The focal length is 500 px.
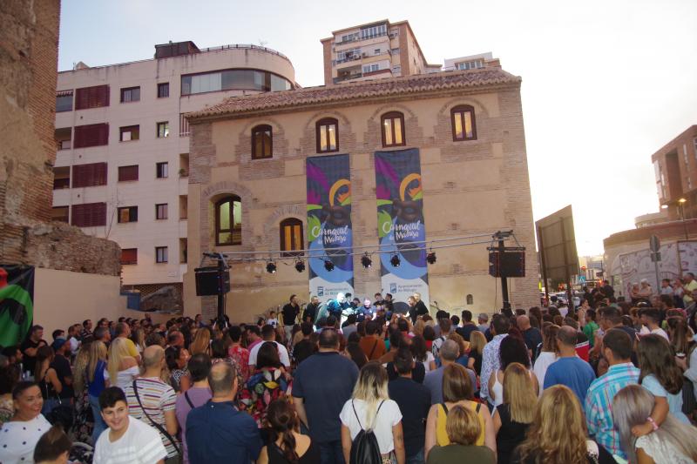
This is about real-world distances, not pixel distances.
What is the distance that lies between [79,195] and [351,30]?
34.0 meters

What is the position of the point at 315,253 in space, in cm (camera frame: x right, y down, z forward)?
(-127, 85, 1961)

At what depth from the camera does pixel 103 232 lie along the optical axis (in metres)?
32.1

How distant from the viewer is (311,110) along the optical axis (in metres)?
20.7

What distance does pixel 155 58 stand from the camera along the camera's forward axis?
33812 millimetres

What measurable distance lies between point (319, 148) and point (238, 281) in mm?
6317

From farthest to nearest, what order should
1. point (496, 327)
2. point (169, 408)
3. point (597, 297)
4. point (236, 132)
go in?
point (236, 132) → point (597, 297) → point (496, 327) → point (169, 408)

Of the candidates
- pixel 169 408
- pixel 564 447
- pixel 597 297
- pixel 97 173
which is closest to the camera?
pixel 564 447

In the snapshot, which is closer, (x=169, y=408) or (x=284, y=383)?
(x=169, y=408)

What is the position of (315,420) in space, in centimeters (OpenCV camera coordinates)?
(-31, 178, 477)

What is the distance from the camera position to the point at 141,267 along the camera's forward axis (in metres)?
31.3

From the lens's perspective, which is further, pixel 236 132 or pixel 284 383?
pixel 236 132

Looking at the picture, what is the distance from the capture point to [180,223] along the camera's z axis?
31344 millimetres

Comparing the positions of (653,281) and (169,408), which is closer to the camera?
(169,408)

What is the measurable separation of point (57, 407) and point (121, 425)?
12.8ft

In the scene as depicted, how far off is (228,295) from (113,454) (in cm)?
1708

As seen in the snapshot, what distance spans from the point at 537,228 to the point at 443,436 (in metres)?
13.6

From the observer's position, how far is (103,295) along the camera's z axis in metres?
16.9

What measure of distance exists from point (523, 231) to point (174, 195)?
21.8 metres

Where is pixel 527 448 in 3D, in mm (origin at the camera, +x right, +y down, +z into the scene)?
(1066, 1292, 2998)

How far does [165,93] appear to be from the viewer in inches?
1312

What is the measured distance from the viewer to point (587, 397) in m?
4.06

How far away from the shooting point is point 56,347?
908cm
